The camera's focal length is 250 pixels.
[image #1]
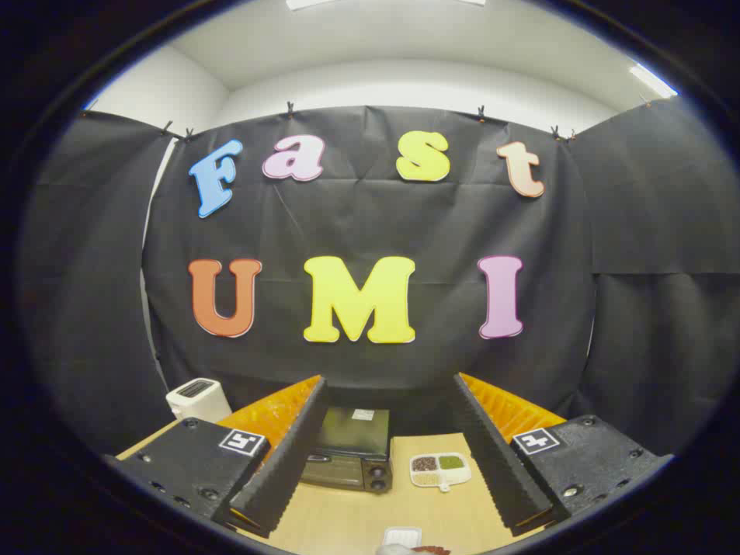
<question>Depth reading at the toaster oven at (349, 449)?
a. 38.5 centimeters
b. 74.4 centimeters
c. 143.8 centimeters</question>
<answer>a.</answer>
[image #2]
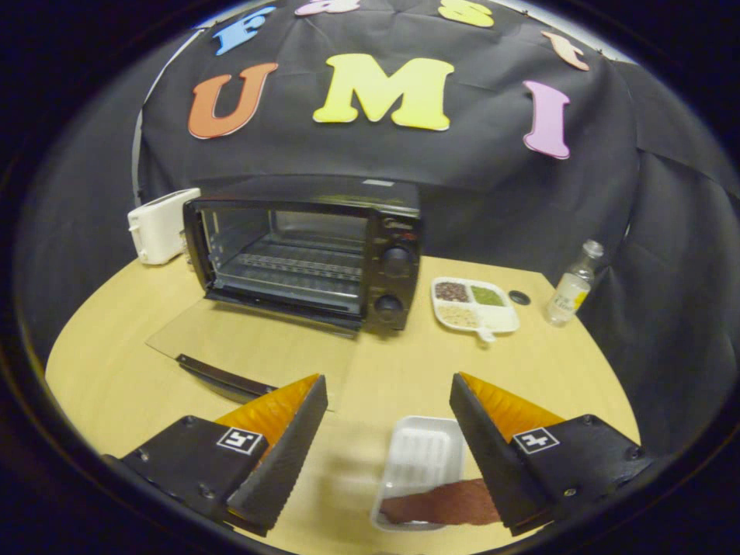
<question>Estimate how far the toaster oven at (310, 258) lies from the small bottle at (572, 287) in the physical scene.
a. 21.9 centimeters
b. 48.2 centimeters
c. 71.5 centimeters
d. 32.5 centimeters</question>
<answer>b.</answer>
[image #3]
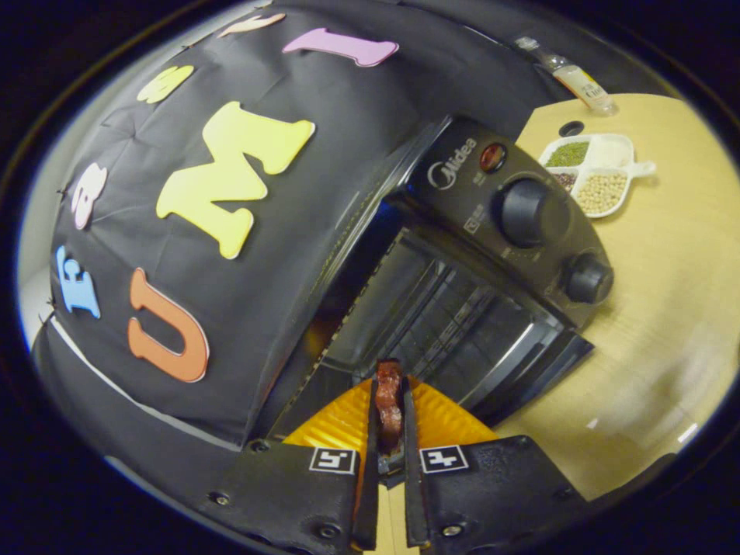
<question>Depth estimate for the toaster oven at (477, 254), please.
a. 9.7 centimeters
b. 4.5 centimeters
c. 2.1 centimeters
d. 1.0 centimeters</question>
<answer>a.</answer>
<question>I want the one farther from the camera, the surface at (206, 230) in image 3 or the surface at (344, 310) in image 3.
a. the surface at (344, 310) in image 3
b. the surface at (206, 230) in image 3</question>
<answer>b.</answer>
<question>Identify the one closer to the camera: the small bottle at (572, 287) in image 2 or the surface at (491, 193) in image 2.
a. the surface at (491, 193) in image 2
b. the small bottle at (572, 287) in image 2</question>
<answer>b.</answer>
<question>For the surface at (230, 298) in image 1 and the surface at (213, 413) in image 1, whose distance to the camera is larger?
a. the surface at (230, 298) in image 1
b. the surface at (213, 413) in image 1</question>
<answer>a.</answer>
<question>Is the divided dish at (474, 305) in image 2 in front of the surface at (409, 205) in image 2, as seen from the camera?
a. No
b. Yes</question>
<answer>a.</answer>
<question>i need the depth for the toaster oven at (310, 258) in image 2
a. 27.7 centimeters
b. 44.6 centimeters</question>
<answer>b.</answer>
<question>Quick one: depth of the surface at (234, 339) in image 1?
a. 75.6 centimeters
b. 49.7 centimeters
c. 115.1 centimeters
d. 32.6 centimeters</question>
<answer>a.</answer>
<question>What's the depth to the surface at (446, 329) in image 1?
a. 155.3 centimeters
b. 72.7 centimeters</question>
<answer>b.</answer>
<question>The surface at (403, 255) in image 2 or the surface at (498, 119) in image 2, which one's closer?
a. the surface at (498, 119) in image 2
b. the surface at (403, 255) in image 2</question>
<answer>b.</answer>
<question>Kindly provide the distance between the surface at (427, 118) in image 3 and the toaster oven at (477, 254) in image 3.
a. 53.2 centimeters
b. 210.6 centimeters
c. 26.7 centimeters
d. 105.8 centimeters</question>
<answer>a.</answer>
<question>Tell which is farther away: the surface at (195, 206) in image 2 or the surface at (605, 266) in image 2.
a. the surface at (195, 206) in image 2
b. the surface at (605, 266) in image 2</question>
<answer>b.</answer>
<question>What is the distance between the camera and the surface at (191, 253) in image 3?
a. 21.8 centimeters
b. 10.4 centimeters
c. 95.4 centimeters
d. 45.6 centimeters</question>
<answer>d.</answer>
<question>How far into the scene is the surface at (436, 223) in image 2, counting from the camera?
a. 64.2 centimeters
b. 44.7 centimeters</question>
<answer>a.</answer>
